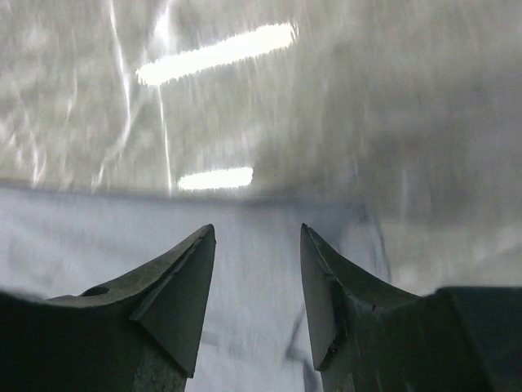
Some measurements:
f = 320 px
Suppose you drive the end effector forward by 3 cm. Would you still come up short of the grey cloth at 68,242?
Yes.
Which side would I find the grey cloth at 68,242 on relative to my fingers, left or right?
Left.
